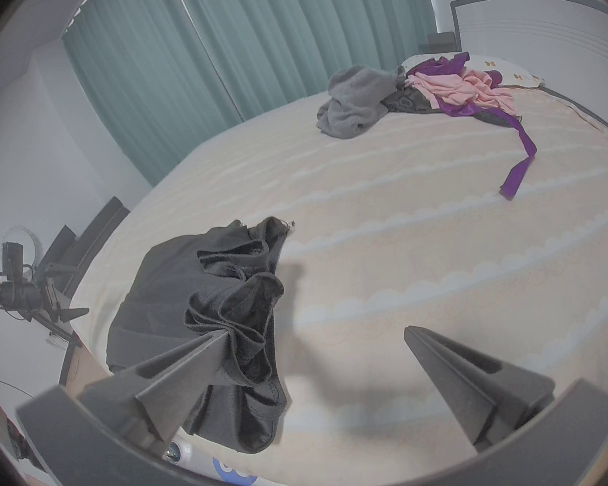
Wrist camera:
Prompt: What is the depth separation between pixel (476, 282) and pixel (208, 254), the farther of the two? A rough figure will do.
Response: Estimated 6 cm.

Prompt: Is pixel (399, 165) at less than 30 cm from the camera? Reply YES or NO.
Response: YES.

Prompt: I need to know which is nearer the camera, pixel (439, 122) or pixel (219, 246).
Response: Closer: pixel (219, 246)

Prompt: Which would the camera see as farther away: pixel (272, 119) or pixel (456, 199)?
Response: pixel (272, 119)

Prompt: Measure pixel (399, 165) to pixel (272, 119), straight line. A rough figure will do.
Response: That's roughly 81 cm.

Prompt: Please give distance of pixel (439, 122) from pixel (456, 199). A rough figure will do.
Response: Best guess: 24 cm.

